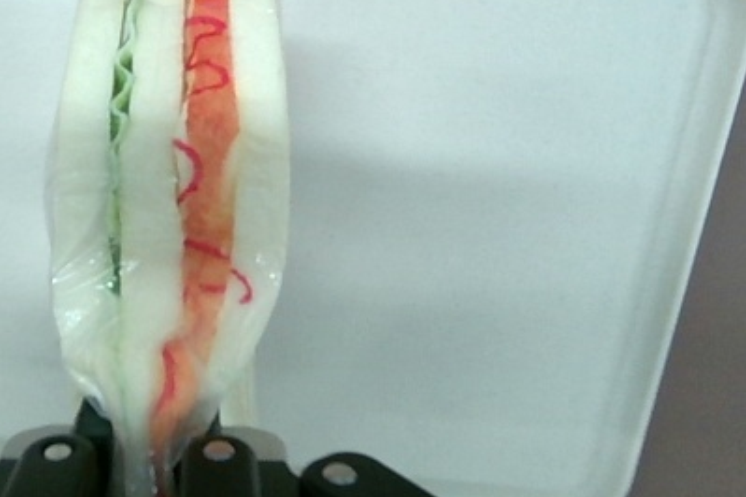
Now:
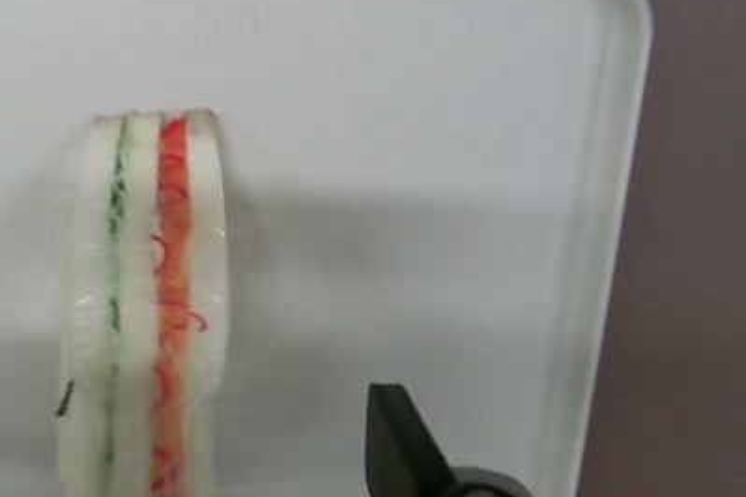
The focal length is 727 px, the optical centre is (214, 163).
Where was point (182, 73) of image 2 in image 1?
[293, 38]
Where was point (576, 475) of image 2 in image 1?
[640, 442]
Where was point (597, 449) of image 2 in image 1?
[661, 419]
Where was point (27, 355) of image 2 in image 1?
hidden
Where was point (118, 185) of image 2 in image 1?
moved
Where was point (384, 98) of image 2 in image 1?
[486, 71]
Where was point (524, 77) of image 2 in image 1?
[625, 58]
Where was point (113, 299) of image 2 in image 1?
moved
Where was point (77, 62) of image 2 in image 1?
hidden
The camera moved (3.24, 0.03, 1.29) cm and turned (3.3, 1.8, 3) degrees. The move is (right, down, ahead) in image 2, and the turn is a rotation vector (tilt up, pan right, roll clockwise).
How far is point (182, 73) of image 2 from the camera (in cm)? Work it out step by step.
In image 1: (293, 38)
Lens distortion: small
With the camera's turn undone = (293, 38) rotated by (-3.3, -1.8, -3) degrees = (264, 78)
Parallax in x = 264 - 182 = 82 px
Pixels from centre = 264 - 214 = 50 px
Depth = (focal length * move right - pixels from centre * move ahead) / parallax = (727 * 3.24 - 50 * 1.29) / 82 = (2355.48 - 64.5) / 82 = 2290.98 / 82 = 27.9 cm
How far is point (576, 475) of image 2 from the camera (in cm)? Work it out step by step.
In image 1: (640, 442)
Lens distortion: small
With the camera's turn undone = (640, 442) rotated by (-3.3, -1.8, -3) degrees = (634, 463)
Parallax in x = 634 - 576 = 58 px
Pixels from centre = 634 - 214 = 420 px
Depth = (focal length * move right - pixels from centre * move ahead) / parallax = (727 * 3.24 - 420 * 1.29) / 58 = (2355.48 - 541.8) / 58 = 1813.68 / 58 = 31.3 cm
